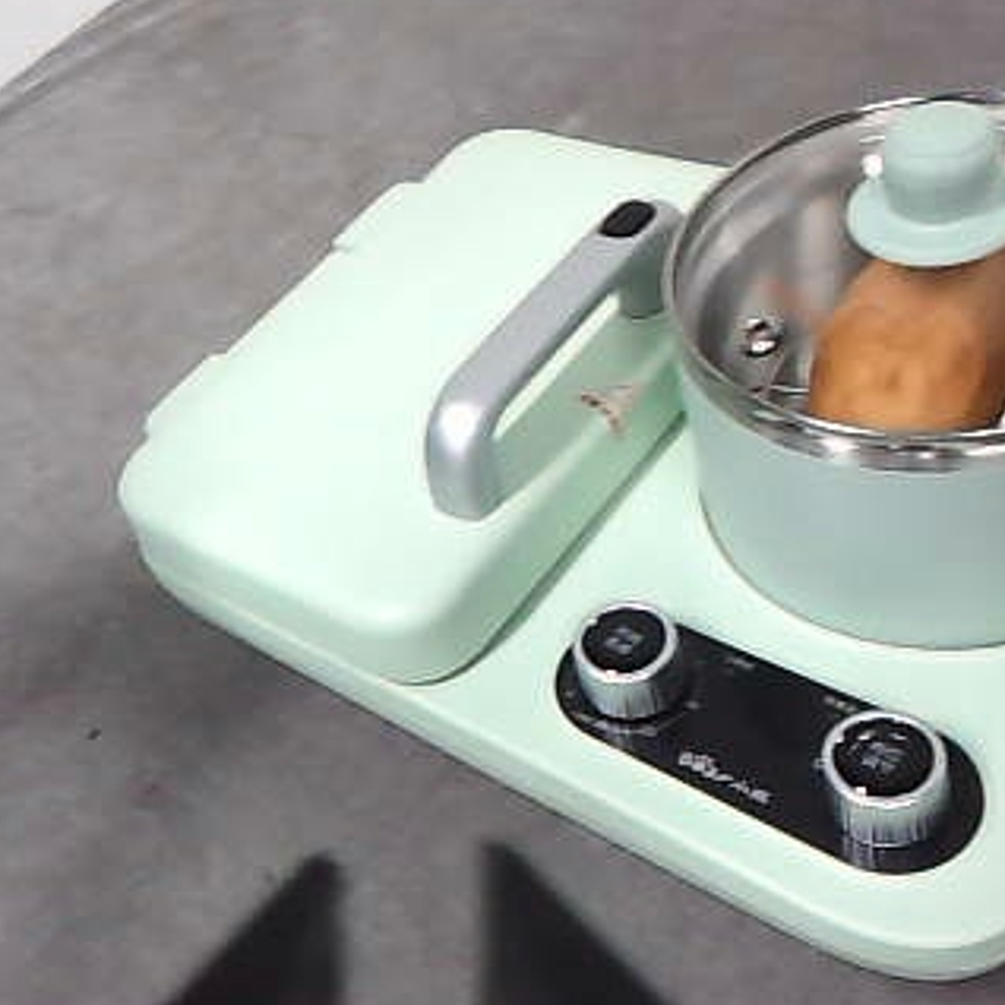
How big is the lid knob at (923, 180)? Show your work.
Real size ≈ 4.3 cm
Endpoints: (893, 124), (967, 260)
Apparent size = √((967 − 893)² + (260 − 124)²) = 155 px
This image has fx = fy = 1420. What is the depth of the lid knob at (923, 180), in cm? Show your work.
Distance = focal length × real size ÷ apparent size = 1420 × 4.3 ÷ 155 = 39.4 cm
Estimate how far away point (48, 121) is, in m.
0.935
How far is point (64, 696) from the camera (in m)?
0.591
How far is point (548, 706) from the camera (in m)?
0.457
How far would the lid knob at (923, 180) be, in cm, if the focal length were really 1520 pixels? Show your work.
Distance = focal length × real size ÷ apparent size = 1520 × 4.3 ÷ 155 = 42.2 cm
